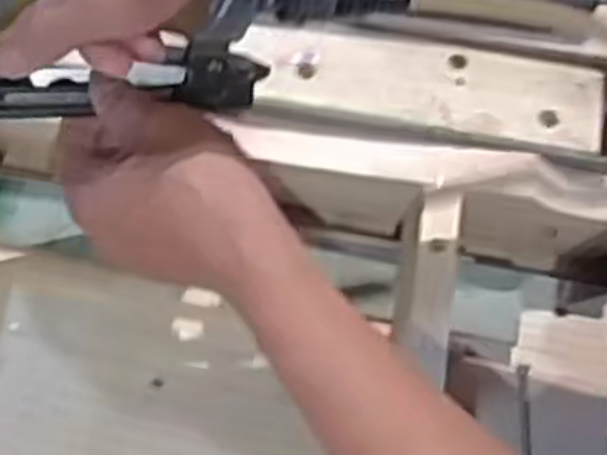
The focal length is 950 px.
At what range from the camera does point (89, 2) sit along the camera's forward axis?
39.6cm

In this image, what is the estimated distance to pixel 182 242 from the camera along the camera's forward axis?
0.424m

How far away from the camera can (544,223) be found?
59.9cm

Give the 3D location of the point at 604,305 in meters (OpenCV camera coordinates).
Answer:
(0.169, 0.048, 0.617)

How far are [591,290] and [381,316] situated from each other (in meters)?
0.129

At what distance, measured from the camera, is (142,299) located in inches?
22.05

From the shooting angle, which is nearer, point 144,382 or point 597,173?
point 144,382

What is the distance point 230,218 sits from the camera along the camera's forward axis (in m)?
0.420

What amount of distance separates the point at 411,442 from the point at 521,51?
0.999 feet

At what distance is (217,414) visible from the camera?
541 mm

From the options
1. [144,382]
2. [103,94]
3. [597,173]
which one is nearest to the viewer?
[103,94]

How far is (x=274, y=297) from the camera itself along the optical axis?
1.349 ft

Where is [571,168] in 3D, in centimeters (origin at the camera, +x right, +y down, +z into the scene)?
(14.2, -2.9, 59.0)

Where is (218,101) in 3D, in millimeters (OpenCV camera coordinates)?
(-47, -67, 527)

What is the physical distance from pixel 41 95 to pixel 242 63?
4.18 inches

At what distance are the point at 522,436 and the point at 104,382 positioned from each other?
0.234m

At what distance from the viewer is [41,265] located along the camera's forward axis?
0.553 m

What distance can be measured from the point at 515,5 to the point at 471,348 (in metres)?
0.189

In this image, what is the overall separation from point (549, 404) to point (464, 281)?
0.083 meters

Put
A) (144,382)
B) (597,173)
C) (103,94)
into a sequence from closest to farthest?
(103,94) → (144,382) → (597,173)

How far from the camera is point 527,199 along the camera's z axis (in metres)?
0.587

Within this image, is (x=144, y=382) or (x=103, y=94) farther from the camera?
(x=144, y=382)
